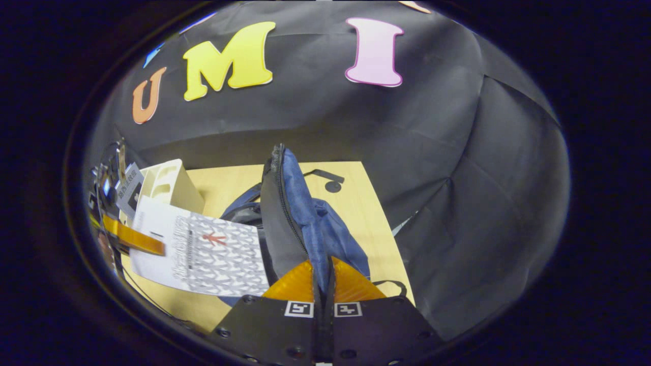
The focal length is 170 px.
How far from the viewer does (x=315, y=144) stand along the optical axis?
57.5 cm

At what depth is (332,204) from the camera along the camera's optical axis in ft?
1.72

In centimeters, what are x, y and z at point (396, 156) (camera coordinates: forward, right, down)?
(59.8, 29.6, -19.0)

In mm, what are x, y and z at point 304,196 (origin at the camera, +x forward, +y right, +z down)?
(134, -13, -2)

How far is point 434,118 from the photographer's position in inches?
17.02

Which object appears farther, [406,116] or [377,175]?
[377,175]

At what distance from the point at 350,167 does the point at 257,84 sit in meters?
0.49

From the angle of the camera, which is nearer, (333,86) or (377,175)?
(333,86)

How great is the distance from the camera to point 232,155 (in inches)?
22.53

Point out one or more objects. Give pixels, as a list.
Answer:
- bookshelf [165,188]

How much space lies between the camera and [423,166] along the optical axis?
60.4 centimetres

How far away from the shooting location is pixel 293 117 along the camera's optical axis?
0.46m

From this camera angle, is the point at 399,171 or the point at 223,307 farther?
the point at 399,171

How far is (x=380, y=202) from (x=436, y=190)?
11.83 inches

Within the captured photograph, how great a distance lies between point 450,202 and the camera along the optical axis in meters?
0.62

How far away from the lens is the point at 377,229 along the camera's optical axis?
0.47m

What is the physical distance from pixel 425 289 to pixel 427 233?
1.368ft

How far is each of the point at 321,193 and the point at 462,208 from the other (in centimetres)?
64.1
